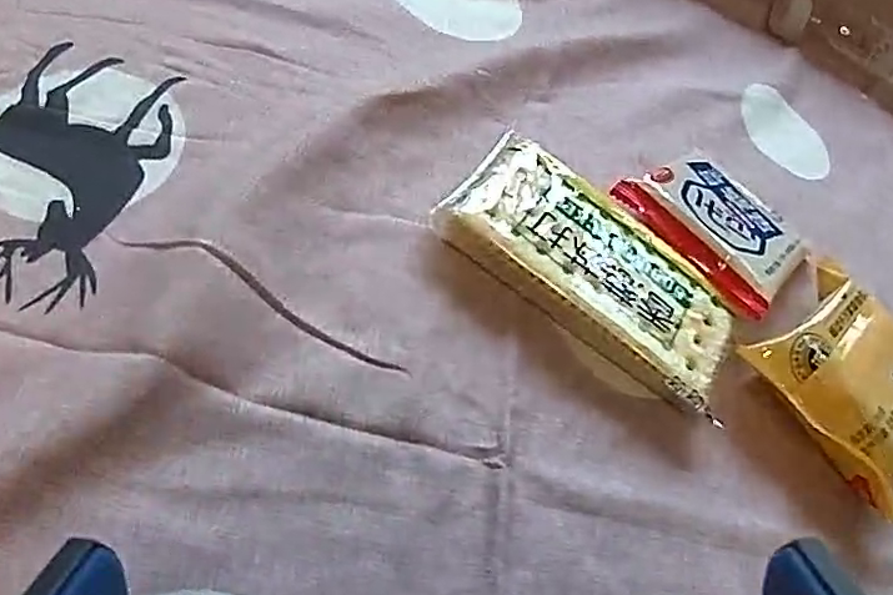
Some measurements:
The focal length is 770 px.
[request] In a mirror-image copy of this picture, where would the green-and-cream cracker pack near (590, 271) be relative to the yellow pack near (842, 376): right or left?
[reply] right
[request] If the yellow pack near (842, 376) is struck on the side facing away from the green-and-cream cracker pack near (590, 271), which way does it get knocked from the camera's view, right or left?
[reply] left
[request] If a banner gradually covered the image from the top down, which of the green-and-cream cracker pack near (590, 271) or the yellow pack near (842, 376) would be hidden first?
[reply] the green-and-cream cracker pack
